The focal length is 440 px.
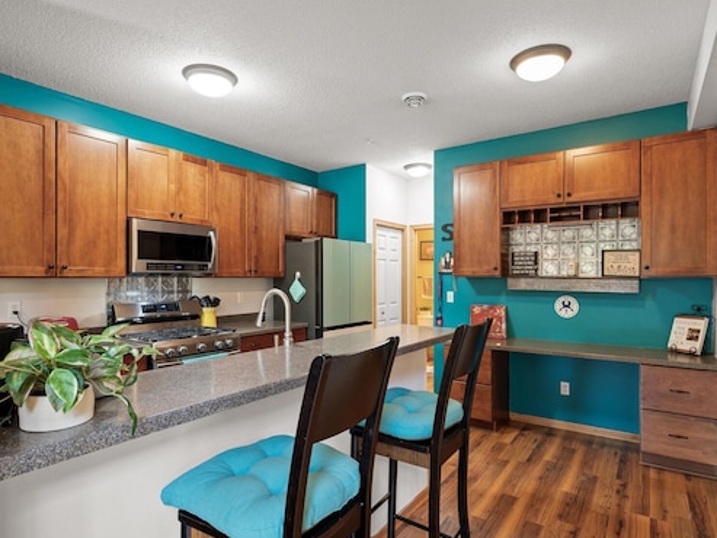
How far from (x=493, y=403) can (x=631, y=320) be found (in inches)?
51.3

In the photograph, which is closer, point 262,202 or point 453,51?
point 453,51

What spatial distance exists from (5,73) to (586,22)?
3.56 metres

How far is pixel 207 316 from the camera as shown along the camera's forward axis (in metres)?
3.96

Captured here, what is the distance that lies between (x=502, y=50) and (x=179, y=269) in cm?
284

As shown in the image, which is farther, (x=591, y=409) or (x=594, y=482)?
(x=591, y=409)

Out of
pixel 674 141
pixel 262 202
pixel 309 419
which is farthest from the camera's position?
pixel 262 202

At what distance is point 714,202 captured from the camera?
3.02 metres

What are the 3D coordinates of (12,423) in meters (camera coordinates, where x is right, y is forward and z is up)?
(-0.72, 0.89, -0.32)

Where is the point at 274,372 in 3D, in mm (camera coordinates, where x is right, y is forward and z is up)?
(-278, 1429, -343)

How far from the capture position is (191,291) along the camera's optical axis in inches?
162

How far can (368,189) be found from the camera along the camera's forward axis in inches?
203

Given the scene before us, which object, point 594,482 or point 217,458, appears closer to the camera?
point 217,458

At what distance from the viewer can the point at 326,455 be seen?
3.98 feet

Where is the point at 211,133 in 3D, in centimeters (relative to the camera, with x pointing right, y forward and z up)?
(-136, 408, 125)

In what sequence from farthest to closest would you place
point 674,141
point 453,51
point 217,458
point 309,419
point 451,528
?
point 674,141, point 453,51, point 451,528, point 217,458, point 309,419

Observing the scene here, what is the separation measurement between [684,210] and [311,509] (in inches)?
133

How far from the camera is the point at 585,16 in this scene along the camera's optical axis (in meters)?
2.31

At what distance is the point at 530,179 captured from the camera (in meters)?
3.79

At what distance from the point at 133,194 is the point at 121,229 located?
0.96 feet

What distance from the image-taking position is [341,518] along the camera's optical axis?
1095mm

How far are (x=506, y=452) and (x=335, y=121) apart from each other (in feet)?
9.83

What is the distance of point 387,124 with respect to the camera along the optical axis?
3839 mm
